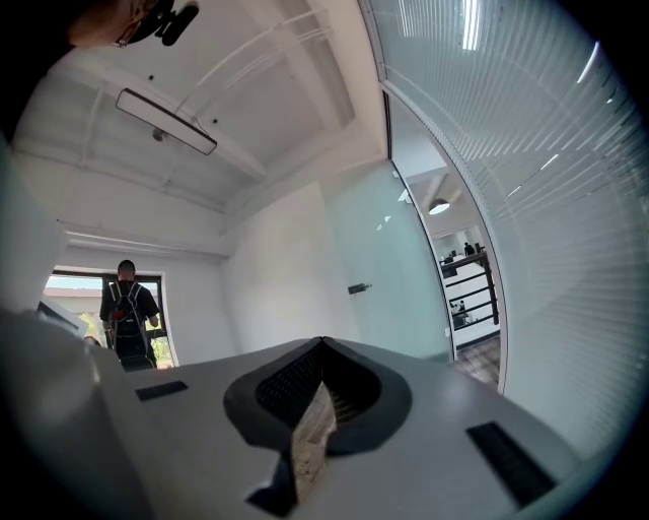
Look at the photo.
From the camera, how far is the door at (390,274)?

1.41 m

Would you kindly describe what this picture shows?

A wide-angle view from a gripper shows a light brown piece at a dark opening in a grey surface, in a white room with glass panels and a person wearing a backpack by a window.

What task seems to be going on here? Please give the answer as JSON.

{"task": "unclear, but the gripper seems to be holding or handling a flat, light brown piece"}

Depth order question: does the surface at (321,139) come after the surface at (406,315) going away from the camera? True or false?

True

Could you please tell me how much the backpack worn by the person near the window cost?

I can't tell what the backpack cost from a photo.

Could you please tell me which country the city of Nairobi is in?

Nairobi is in Kenya.

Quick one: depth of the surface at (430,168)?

1.52 m

